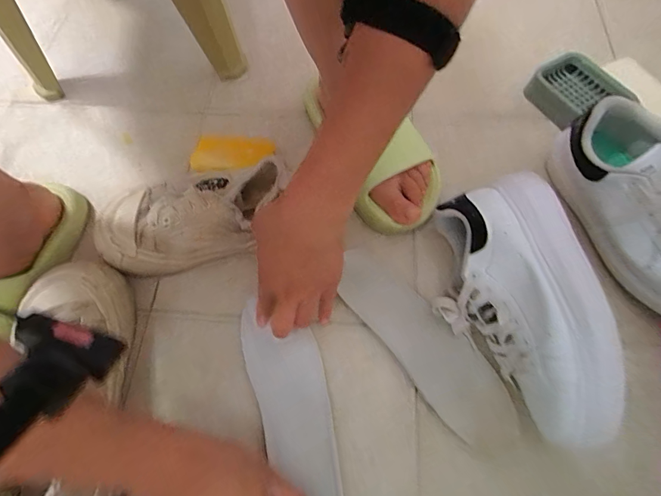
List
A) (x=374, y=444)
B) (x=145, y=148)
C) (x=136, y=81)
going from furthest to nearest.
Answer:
(x=136, y=81)
(x=145, y=148)
(x=374, y=444)

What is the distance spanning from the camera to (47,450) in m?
0.21

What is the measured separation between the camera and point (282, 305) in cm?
34.1

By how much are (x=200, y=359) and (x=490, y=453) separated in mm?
306

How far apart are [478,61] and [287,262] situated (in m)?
0.45

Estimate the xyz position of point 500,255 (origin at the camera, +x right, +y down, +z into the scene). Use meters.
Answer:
(0.161, 0.007, 0.346)

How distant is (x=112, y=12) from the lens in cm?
61.5

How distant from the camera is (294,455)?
1.140 feet

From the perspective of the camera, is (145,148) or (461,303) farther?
(145,148)

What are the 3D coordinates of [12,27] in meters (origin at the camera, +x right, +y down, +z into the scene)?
(-0.391, -0.272, 0.449)

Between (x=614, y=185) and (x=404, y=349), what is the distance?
10.64 inches

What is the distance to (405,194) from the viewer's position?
42.2cm

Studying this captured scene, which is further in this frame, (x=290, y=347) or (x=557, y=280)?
(x=290, y=347)

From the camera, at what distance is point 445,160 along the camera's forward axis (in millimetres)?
487

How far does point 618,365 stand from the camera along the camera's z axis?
0.28 m

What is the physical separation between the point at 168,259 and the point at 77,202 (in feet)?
0.57

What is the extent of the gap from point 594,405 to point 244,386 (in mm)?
315

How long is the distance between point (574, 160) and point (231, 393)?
44.7 centimetres

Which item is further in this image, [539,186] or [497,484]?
[539,186]

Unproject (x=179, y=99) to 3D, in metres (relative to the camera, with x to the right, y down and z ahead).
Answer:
(-0.228, -0.223, 0.548)

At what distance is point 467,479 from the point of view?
338 millimetres

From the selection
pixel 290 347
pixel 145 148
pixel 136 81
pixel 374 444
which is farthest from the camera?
pixel 136 81

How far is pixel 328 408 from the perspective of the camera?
14.48 inches
